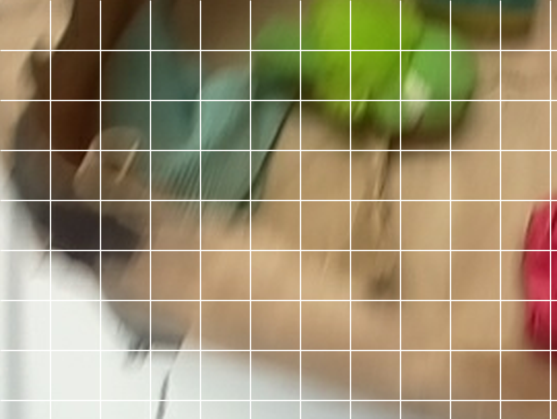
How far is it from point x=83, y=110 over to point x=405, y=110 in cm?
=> approximately 10.5 centimeters
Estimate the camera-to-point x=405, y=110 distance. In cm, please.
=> approximately 22.2 centimeters
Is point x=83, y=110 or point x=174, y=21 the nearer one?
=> point x=83, y=110
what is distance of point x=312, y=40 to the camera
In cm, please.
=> approximately 21.8 centimeters
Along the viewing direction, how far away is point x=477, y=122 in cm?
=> approximately 24.8 centimeters
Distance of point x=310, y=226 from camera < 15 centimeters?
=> no
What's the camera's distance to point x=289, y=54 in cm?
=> approximately 22.0 centimeters
